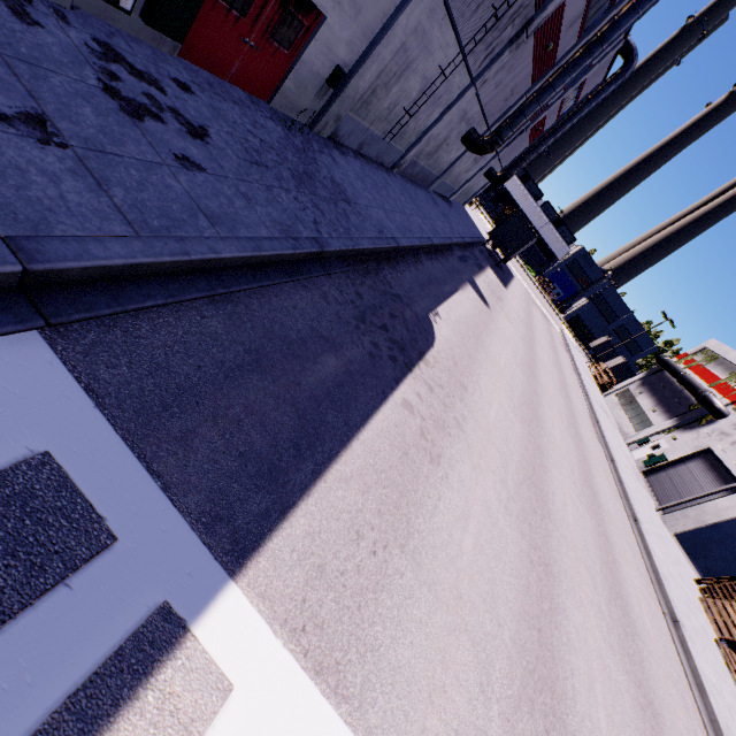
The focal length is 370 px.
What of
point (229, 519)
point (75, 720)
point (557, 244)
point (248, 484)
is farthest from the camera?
point (557, 244)

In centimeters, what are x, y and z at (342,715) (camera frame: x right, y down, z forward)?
(-22, 301, 319)

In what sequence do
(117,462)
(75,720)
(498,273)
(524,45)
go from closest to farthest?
(75,720), (117,462), (524,45), (498,273)

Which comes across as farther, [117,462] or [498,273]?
[498,273]

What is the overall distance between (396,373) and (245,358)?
3529 mm

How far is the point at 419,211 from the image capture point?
18.0 meters

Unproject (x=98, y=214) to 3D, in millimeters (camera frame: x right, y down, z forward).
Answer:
(-2801, -1595, 3822)

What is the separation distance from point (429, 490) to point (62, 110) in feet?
22.8

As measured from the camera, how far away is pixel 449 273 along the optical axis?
54.5 ft

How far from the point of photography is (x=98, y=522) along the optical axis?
105 inches

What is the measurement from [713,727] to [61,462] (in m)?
15.7

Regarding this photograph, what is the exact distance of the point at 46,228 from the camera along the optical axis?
3.32 metres

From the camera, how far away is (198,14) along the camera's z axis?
691 cm

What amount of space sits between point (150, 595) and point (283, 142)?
9730 millimetres

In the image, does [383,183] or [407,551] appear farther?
[383,183]

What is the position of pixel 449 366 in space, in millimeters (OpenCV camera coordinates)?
(2195, -47, 9961)

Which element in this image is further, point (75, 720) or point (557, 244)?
point (557, 244)

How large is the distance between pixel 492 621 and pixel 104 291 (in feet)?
21.5

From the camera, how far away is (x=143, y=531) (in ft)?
9.34

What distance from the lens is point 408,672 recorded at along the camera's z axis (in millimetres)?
3906

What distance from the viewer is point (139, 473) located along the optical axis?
120 inches

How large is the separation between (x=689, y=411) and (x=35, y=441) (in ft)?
131

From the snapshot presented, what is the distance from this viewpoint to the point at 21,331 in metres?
2.96
